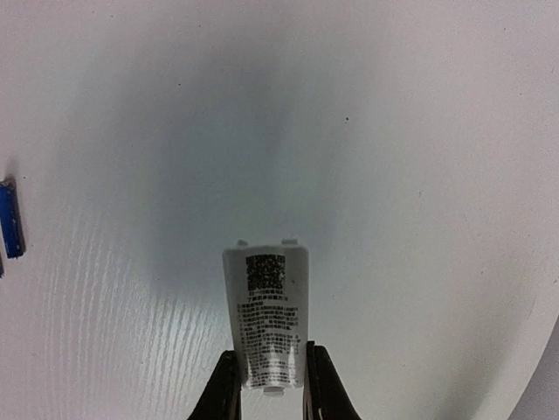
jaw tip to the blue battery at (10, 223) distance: 153 millimeters
